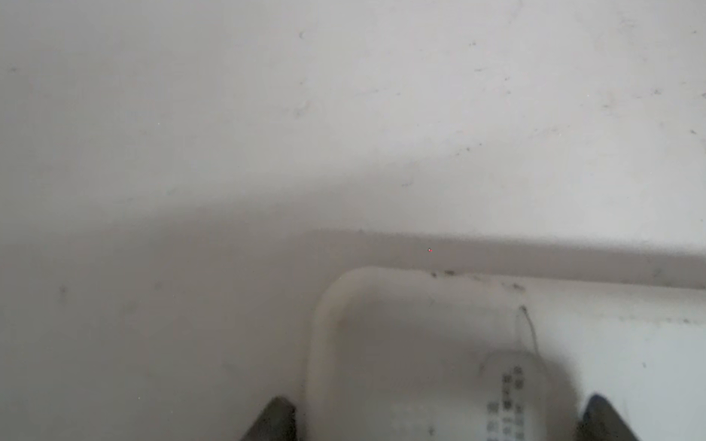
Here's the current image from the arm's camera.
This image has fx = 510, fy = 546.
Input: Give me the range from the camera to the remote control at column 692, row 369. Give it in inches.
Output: approx. 4.0 inches
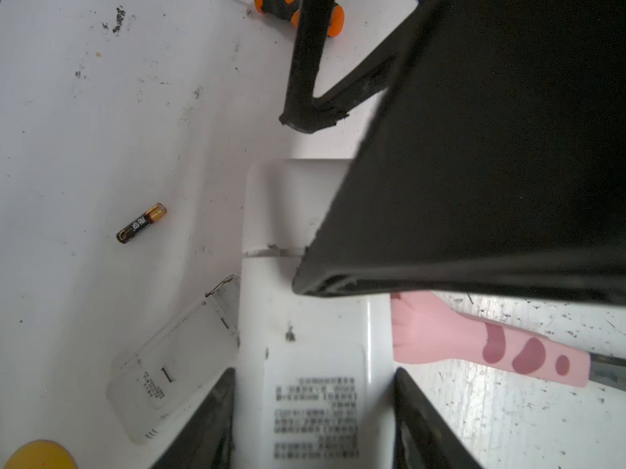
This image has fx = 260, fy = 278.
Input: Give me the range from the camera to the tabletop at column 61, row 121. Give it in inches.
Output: approx. 9.7 inches
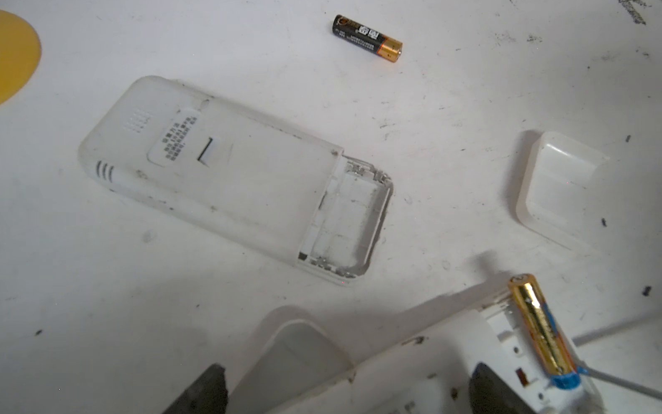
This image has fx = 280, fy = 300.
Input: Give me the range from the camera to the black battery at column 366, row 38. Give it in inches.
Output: approx. 6.6 inches
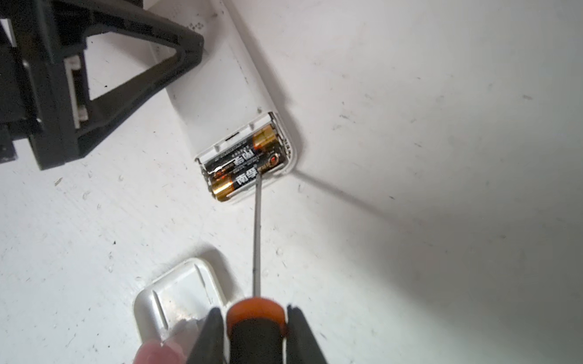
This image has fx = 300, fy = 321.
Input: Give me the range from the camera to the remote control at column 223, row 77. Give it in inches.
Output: approx. 6.2 inches
